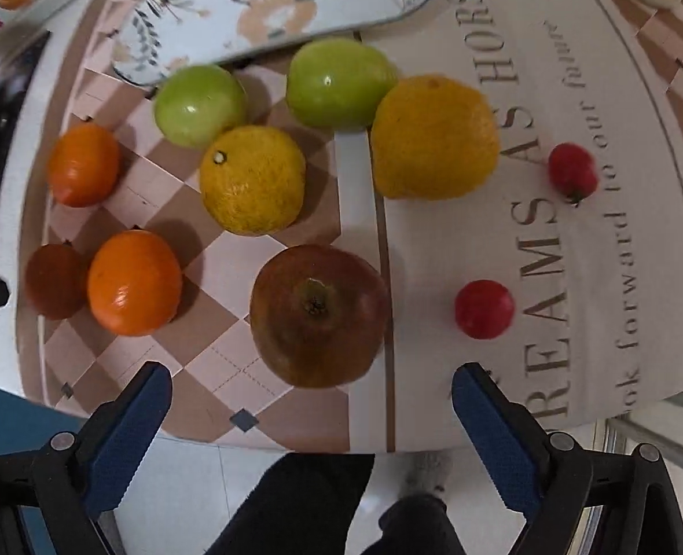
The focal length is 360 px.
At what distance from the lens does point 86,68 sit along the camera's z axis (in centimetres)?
24.9

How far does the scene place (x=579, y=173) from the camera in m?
0.146

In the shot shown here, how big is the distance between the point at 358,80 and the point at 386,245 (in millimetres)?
81

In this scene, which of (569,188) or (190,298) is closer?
(569,188)

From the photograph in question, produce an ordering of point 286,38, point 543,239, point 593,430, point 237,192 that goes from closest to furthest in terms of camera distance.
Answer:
point 237,192 → point 543,239 → point 286,38 → point 593,430

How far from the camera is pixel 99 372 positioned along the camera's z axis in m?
0.202

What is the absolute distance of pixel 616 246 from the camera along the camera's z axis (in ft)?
0.505

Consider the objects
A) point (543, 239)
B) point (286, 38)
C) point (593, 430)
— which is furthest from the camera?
point (593, 430)

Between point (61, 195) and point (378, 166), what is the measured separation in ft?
0.676

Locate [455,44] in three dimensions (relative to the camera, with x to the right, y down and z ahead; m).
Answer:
(0.075, -0.145, 0.182)

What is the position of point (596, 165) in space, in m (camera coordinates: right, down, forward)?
(0.149, -0.062, 0.160)

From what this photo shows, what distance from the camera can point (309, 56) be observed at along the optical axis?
0.145 m

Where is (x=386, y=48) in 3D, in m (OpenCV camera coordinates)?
(0.031, -0.142, 0.190)

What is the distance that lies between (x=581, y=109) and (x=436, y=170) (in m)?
0.126

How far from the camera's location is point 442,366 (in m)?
0.166

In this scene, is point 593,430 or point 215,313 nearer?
point 215,313

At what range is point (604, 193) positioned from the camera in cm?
15.8

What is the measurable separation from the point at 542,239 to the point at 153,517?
1.465 m

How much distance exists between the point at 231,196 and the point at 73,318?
0.183 meters

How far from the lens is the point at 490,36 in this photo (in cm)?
17.9

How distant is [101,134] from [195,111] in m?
0.101

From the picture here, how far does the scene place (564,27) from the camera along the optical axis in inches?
6.67
